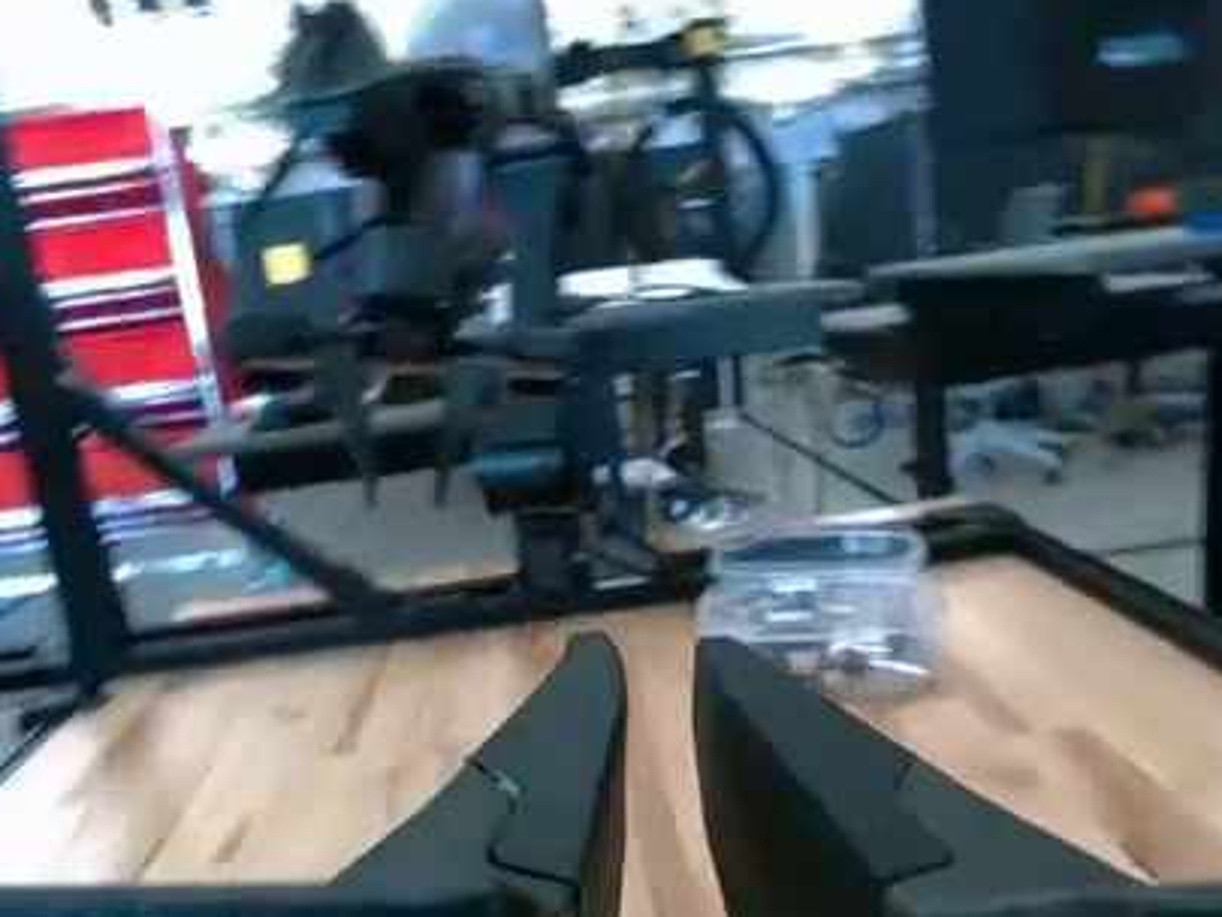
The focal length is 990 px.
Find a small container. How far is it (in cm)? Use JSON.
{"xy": [825, 592], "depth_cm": 67.0}
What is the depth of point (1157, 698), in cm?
52.5
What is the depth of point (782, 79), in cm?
304.8
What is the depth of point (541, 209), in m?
0.773
